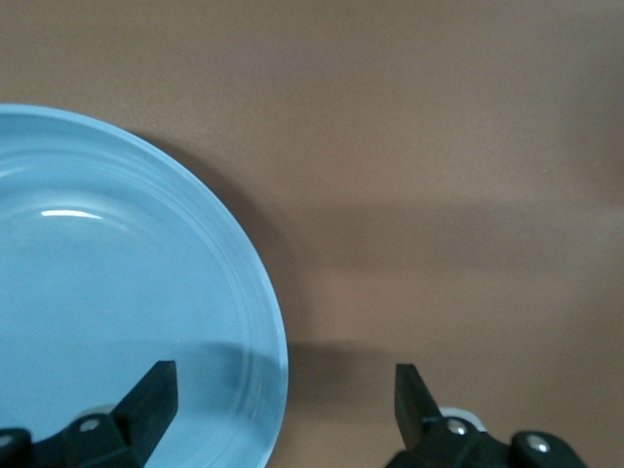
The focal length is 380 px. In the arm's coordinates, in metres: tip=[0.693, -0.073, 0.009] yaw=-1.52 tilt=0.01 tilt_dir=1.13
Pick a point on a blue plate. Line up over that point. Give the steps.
Blue plate: at (129, 268)
Spot straight below the gripper: (289, 372)
Offset right in the picture ≈ -0.069 m
Offset up in the picture ≈ 0.046 m
Picture right, in the arm's axes = (cos(yaw), sin(yaw)) = (cos(-1.52), sin(-1.52)) = (0.051, -0.999)
Picture up, in the arm's axes = (-sin(yaw), cos(yaw)) = (0.999, 0.051)
Move = offset right * picture right + offset up * picture up = -0.069 * (0.051, -0.999) + 0.046 * (0.999, 0.051) = (0.042, 0.071) m
Target = tip + move = (0.693, -0.073) + (0.042, 0.071) = (0.735, -0.002) m
Length of the move = sqrt(0.042^2 + 0.071^2) = 0.082 m
Lined up already (within 0.02 m)? 0.082 >= 0.02, so no
